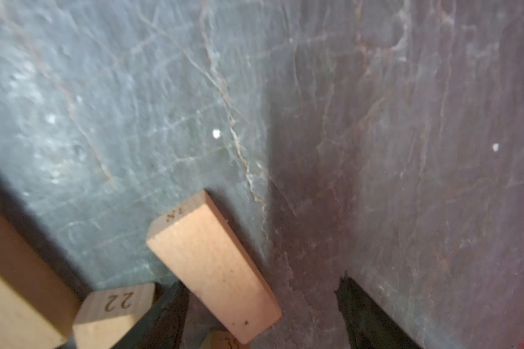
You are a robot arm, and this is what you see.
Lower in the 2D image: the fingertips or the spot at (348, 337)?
the spot at (348, 337)
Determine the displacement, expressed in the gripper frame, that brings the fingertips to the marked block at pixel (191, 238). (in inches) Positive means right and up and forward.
-1.1, +1.3, -0.1
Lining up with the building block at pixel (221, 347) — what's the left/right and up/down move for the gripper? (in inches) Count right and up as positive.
-0.9, -1.4
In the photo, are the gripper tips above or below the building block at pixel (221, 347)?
above
